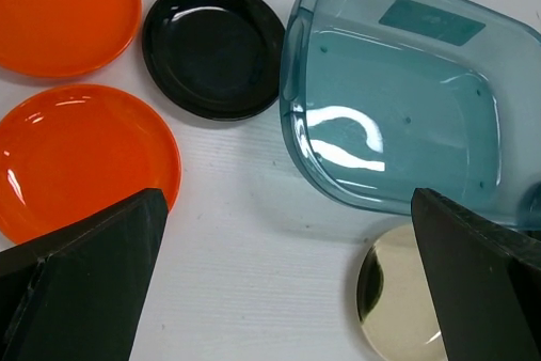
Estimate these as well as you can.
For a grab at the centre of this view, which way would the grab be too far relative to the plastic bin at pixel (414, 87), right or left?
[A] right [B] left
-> B
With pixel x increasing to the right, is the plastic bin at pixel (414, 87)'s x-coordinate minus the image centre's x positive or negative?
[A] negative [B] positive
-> B
